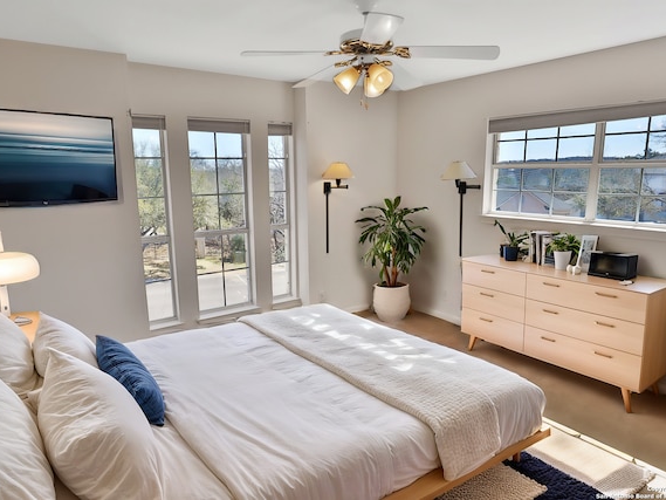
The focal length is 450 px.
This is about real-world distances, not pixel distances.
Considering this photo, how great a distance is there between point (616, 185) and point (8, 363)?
3940mm

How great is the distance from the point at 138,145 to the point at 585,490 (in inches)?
151

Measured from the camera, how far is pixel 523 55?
348 centimetres

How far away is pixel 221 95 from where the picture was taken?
4.01 meters

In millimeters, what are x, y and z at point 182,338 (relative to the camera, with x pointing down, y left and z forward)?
(534, 907, 2697)

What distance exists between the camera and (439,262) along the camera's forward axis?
189 inches

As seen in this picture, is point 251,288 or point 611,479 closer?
point 611,479

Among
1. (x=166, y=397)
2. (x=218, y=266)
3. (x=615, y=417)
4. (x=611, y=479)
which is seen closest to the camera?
(x=166, y=397)

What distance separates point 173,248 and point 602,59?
370cm

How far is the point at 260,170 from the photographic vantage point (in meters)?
4.32

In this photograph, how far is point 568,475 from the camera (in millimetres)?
2345

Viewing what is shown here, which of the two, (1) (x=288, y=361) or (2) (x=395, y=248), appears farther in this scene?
(2) (x=395, y=248)

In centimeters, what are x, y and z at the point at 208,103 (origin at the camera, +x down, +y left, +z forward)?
(-128, 109, 395)

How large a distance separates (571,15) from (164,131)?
305 centimetres

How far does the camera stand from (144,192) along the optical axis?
384 cm

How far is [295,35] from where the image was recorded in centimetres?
291

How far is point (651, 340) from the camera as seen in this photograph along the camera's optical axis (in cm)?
295

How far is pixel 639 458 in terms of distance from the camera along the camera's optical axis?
98.8 inches

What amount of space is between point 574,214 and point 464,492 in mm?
2541

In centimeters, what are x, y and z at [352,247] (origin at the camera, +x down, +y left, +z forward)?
(-2, -21, 491)

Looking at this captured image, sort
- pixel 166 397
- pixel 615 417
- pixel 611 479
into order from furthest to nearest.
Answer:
pixel 615 417 → pixel 611 479 → pixel 166 397

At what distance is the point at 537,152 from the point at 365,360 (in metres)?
2.70

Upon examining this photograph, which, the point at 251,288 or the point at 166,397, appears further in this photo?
the point at 251,288
